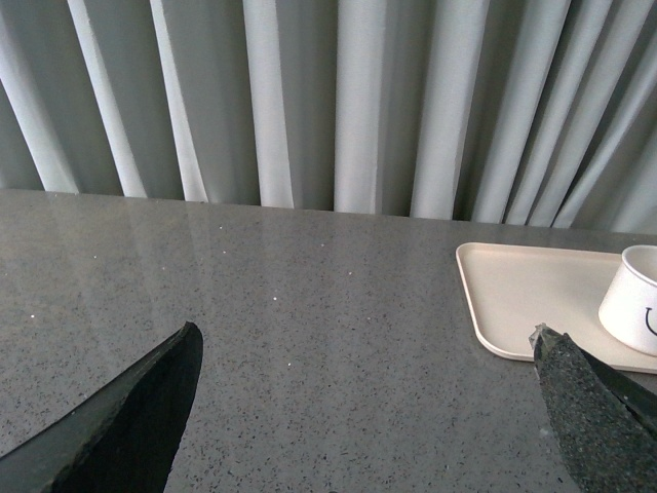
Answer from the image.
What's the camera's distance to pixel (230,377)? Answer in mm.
The camera is 392 mm from pixel (230,377).
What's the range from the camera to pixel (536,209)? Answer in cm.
I'd estimate 66.4 cm.
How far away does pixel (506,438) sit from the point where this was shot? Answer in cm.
That's 34.3 cm.
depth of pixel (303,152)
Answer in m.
Roughly 0.666 m from the viewpoint.
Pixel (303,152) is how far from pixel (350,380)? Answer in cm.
It comes to 40.1 cm.
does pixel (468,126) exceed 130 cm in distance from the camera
no
